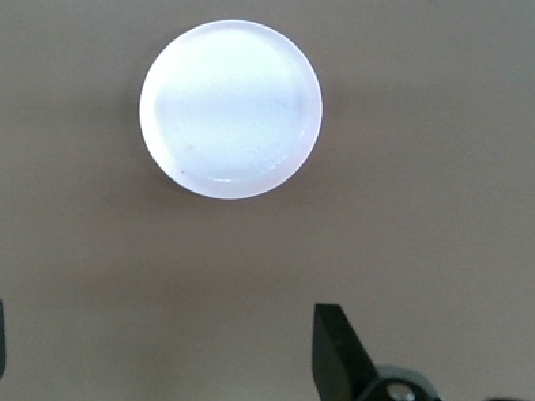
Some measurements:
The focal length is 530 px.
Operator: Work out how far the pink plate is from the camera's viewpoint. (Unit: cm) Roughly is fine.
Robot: About 55 cm.
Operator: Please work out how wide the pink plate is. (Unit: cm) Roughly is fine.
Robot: Something like 19 cm.
